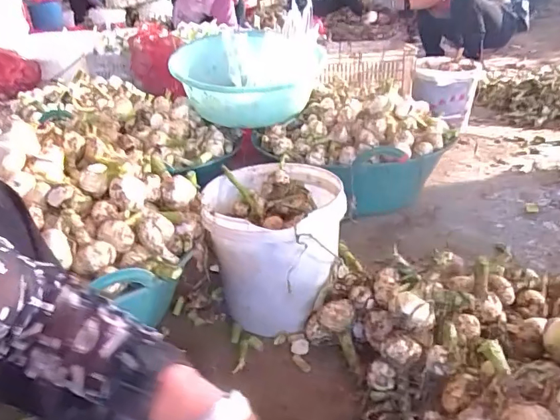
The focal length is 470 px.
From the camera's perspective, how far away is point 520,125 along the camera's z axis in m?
1.795

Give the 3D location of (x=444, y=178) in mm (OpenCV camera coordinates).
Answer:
(493, -94, 1407)

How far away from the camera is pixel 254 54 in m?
1.372

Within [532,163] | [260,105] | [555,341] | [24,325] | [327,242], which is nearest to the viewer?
[24,325]

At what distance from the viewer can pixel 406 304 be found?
67.1cm

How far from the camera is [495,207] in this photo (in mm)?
1206

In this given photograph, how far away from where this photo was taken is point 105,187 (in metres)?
0.765

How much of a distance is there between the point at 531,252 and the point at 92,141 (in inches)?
37.05

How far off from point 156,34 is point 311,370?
1.744 metres

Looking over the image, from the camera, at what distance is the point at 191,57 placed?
4.432ft

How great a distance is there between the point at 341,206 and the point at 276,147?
433mm

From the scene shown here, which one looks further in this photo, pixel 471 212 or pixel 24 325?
pixel 471 212

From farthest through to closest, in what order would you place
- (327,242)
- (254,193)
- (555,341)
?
1. (254,193)
2. (327,242)
3. (555,341)

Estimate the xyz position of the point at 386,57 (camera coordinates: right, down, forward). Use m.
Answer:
(0.395, -0.567, 1.747)

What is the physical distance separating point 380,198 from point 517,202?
0.385m

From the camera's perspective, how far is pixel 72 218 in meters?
0.676

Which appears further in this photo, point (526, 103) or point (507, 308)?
point (526, 103)

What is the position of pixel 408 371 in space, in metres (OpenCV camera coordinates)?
(0.177, 0.223, 0.650)

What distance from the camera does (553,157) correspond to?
1472 mm

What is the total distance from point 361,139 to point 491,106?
1077 mm

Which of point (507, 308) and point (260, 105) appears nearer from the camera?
point (507, 308)

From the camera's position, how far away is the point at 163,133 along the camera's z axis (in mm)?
1152

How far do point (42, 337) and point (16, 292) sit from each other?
4.8 cm
